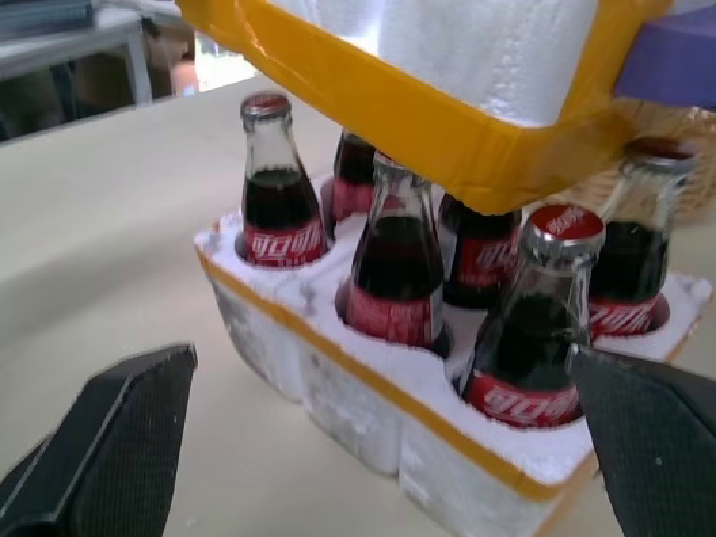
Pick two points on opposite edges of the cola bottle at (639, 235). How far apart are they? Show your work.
Physical size: about 9.4 cm
Endpoints: (621, 335), (657, 138)
Size in the image = sqrt((657 - 621)^2 + (335 - 138)^2) = 200 px
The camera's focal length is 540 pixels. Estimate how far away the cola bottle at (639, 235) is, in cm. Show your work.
Depth = focal length * physical size / size in the image = 540 * 9.4 / 200 = 25.4 cm
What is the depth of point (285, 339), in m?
0.316
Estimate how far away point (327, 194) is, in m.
0.379
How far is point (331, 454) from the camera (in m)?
0.341
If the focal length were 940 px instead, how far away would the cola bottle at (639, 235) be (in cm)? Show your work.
Depth = focal length * physical size / size in the image = 940 * 9.4 / 200 = 44.2 cm
